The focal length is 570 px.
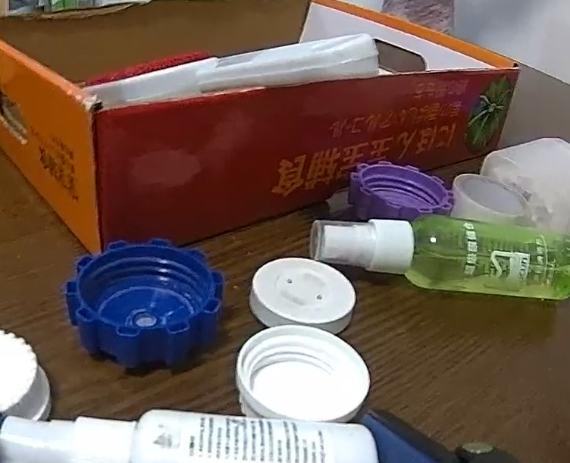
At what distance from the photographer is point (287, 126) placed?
0.250m

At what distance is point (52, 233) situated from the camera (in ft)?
0.803

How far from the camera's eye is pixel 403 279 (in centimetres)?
25.2

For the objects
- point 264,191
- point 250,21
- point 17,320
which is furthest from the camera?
point 250,21

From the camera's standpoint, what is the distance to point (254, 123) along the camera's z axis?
0.236 m

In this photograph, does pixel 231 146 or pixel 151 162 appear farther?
pixel 231 146

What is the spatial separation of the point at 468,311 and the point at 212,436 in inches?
5.92

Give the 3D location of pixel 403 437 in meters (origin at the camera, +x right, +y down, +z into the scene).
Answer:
(0.029, 0.047, 0.123)

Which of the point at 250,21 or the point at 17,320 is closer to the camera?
the point at 17,320

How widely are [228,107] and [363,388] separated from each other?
119 millimetres

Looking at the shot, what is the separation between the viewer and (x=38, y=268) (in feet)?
0.725

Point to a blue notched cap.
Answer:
(145,306)

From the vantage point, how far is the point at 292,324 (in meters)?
0.189

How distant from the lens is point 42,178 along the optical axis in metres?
0.256

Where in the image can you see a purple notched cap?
(400, 189)

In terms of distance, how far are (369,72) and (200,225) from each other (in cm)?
10.0

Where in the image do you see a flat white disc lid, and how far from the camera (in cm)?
(303, 293), 21.7 cm

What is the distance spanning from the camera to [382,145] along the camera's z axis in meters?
0.307

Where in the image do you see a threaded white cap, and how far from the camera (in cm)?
(303, 383), 17.3 cm

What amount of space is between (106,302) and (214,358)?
0.144ft

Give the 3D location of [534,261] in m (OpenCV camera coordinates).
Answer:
(0.113, 0.011, 0.238)
